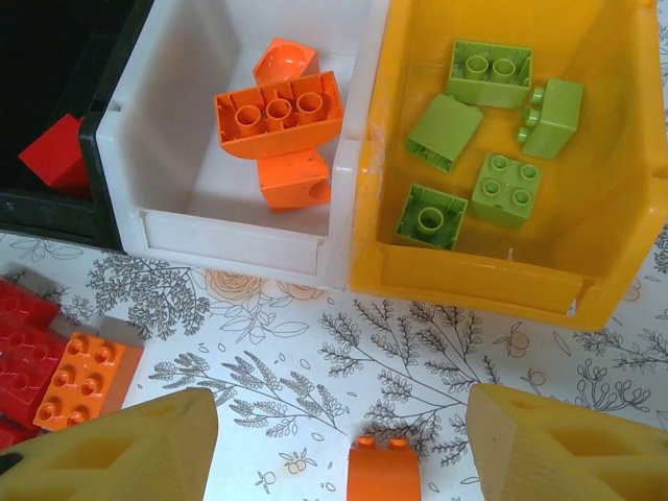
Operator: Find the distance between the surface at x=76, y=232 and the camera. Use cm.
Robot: 21.8 centimetres
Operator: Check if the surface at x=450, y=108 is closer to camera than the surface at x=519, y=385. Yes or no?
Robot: No
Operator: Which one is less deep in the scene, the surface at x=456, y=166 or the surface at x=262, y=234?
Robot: The surface at x=262, y=234
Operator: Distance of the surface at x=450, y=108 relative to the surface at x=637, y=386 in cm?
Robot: 17.9 centimetres
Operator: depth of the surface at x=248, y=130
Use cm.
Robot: 20.5 centimetres
